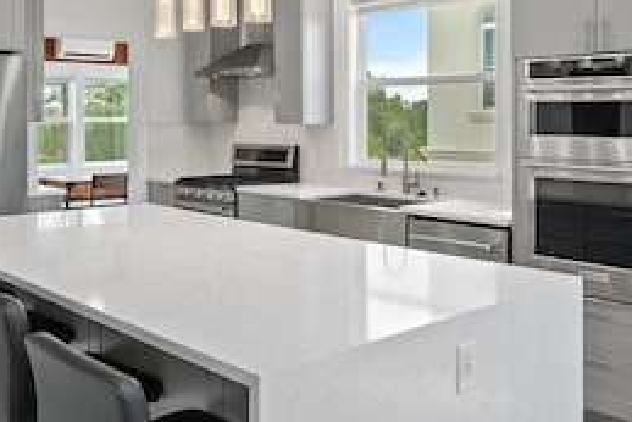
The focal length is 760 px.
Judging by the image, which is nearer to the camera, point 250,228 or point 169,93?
point 250,228

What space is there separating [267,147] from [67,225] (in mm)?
2869

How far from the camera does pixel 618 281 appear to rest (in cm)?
341

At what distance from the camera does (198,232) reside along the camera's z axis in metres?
3.09

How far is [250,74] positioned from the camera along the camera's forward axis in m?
5.60

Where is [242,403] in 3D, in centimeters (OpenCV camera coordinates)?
(-20, 50, 211)

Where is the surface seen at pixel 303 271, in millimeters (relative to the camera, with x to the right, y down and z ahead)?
(-39, 177, 2365)

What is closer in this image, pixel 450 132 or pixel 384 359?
pixel 384 359

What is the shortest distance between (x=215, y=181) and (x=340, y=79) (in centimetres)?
121

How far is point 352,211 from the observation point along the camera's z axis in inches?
179

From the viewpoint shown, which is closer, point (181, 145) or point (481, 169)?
point (481, 169)

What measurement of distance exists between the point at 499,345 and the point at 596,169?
5.63ft

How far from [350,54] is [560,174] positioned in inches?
86.9

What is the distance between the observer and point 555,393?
219 cm

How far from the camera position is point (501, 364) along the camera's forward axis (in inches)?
79.4

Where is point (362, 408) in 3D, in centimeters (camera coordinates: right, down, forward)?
(10, 41, 166)

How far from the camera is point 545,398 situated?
7.10 feet

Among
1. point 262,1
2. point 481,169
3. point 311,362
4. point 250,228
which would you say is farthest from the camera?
point 481,169

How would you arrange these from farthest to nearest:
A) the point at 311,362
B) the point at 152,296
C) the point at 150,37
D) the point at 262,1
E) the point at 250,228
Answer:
the point at 150,37 → the point at 250,228 → the point at 262,1 → the point at 152,296 → the point at 311,362

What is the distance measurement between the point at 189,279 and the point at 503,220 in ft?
6.91

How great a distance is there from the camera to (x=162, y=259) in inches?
99.9

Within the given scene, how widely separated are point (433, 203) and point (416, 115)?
2.42ft

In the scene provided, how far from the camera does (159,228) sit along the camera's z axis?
321cm
